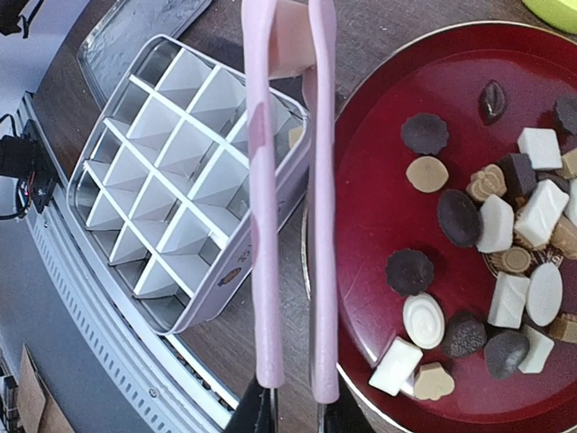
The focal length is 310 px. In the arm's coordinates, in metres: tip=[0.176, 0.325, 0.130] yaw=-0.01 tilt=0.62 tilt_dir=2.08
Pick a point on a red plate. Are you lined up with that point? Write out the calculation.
Red plate: pixel (437, 76)
Spot straight below the gripper: (354, 311)
Offset right in the image ≈ 0.071 m
Offset up in the image ≈ 0.164 m
Image right, in the arm's axes = (cos(yaw), sin(yaw)) = (cos(-0.01), sin(-0.01)) = (1.000, -0.010)
Image up, in the arm's axes = (-sin(yaw), cos(yaw)) = (0.010, 1.000)
Move = offset right · image right + offset up · image up = 0.071 · (1.000, -0.010) + 0.164 · (0.010, 1.000) = (0.073, 0.163) m
Target = tip + move = (0.176, 0.325) + (0.073, 0.163) = (0.249, 0.488) m
Distance to move = √(0.073² + 0.163²) = 0.179 m
Lined up (within 0.02 m)? 0.179 ≥ 0.02, so no
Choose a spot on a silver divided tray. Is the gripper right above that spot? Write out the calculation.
Silver divided tray: pixel (159, 187)
Spot straight below the gripper: (354, 311)
Offset right in the image ≈ -0.138 m
Offset up in the image ≈ 0.091 m
Image right, in the arm's axes = (cos(yaw), sin(yaw)) = (cos(-0.01), sin(-0.01)) = (1.000, -0.010)
Image up, in the arm's axes = (-sin(yaw), cos(yaw)) = (0.010, 1.000)
Move = offset right · image right + offset up · image up = -0.138 · (1.000, -0.010) + 0.091 · (0.010, 1.000) = (-0.137, 0.092) m
Target = tip + move = (0.176, 0.325) + (-0.137, 0.092) = (0.039, 0.417) m
Distance to move = √((-0.137)² + 0.092²) = 0.165 m
Lined up (within 0.02 m)? 0.165 ≥ 0.02, so no
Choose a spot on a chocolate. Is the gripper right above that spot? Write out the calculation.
Chocolate: pixel (424, 133)
Spot straight below the gripper: (354, 311)
Offset right in the image ≈ 0.052 m
Offset up in the image ≈ 0.113 m
Image right, in the arm's axes = (cos(yaw), sin(yaw)) = (cos(-0.01), sin(-0.01)) = (1.000, -0.010)
Image up, in the arm's axes = (-sin(yaw), cos(yaw)) = (0.010, 1.000)
Move = offset right · image right + offset up · image up = 0.052 · (1.000, -0.010) + 0.113 · (0.010, 1.000) = (0.053, 0.112) m
Target = tip + move = (0.176, 0.325) + (0.053, 0.112) = (0.229, 0.437) m
Distance to move = √(0.053² + 0.112²) = 0.124 m
Lined up (within 0.02 m)? 0.124 ≥ 0.02, so no
